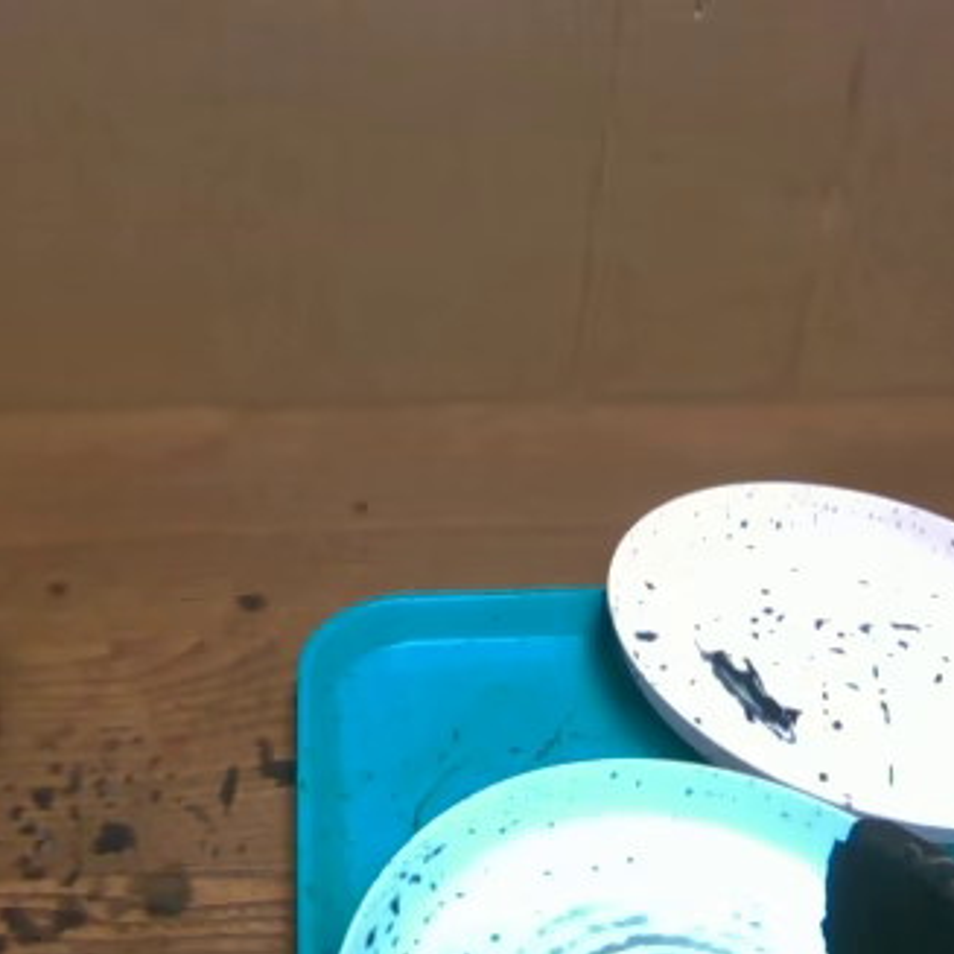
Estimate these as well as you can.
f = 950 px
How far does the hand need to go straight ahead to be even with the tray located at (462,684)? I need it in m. The tray located at (462,684): 0.23m.
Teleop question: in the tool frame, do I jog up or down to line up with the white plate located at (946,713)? For pointing at the white plate located at (946,713), the required vertical shift in the end effector's frame is down.
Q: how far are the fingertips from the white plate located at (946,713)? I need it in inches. The fingertips are 13in from the white plate located at (946,713).
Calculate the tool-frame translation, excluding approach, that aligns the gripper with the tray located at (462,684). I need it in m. In the tool frame, pointing the fingers straight at the tray located at (462,684) calls for a shift of 0.04m to the right and 0.14m down.
